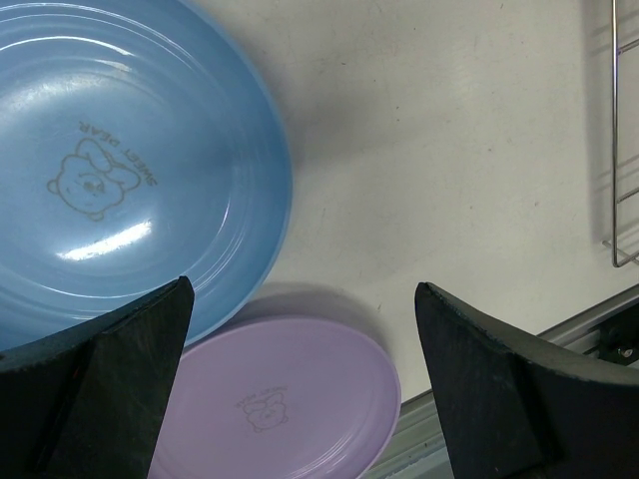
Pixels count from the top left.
[request] How far are point 566,54 and point 162,130 from each other in inches? Leave out the unit.
[reply] 10.3
[request] the depth at point 367,125 in inches? Leave out the unit.
[reply] 9.3
[request] Please tell me the depth of point 162,130 as seen from the camera. Answer in inches. Leave out the unit.
[reply] 8.0
[request] Looking at this photo, what's the depth of point 62,44 in inches? Leave out the unit.
[reply] 6.9
[request] If I'm looking through this camera, how far away is point 377,374 in inches? Leave out the unit.
[reply] 11.8
[request] which of point 566,54 and point 205,84 does the camera see from farther away
[reply] point 566,54
[request] How far apart, point to point, are point 367,125 and point 377,374 in inches? Leave out the unit.
[reply] 7.3
